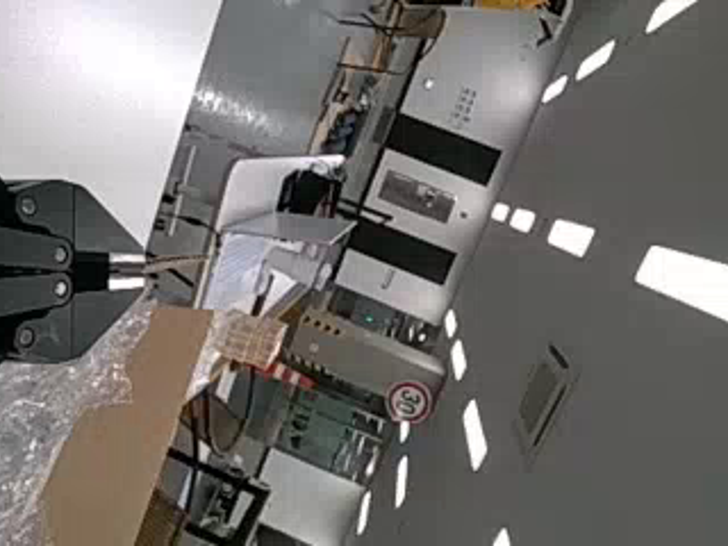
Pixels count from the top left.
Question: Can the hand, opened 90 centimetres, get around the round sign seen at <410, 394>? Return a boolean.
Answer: True

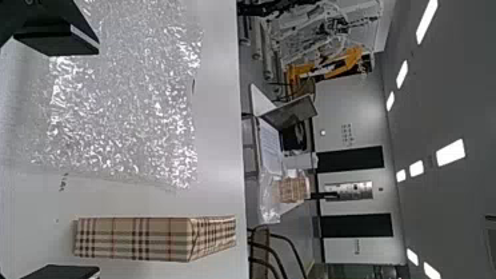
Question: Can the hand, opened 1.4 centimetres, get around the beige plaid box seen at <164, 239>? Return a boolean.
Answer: False

